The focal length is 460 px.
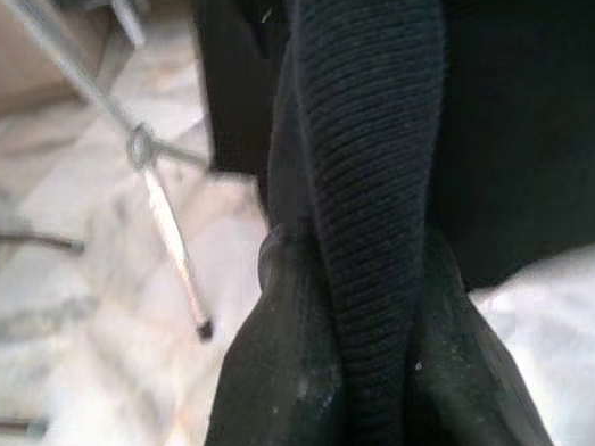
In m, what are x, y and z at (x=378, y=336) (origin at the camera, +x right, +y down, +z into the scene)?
(0.010, 0.014, 0.058)

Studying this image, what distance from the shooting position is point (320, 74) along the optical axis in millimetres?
60

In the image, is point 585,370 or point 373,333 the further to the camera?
point 585,370

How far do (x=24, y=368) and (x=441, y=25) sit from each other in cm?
105.4

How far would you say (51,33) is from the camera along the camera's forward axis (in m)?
0.578

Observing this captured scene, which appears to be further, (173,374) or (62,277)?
(62,277)

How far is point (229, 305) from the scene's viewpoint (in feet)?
2.941

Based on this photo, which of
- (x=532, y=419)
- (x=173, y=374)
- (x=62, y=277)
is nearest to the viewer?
(x=532, y=419)

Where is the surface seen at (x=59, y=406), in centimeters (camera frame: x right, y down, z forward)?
(-43.3, 33.5, 84.9)

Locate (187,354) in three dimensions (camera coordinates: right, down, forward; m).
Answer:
(-0.203, 0.243, 0.854)

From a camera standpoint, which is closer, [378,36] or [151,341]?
[378,36]

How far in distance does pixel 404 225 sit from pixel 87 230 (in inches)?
45.05

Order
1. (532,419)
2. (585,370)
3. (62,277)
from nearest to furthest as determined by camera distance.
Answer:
1. (532,419)
2. (585,370)
3. (62,277)

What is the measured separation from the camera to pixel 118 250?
40.51 inches

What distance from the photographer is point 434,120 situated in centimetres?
6.1

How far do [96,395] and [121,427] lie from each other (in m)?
0.084

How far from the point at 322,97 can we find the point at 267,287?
1.12 inches

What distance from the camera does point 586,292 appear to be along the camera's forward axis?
78.5 centimetres

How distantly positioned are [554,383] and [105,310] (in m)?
0.836

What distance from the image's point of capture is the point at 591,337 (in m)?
0.742

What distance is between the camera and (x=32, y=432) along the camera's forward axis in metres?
0.821

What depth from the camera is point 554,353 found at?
739 mm
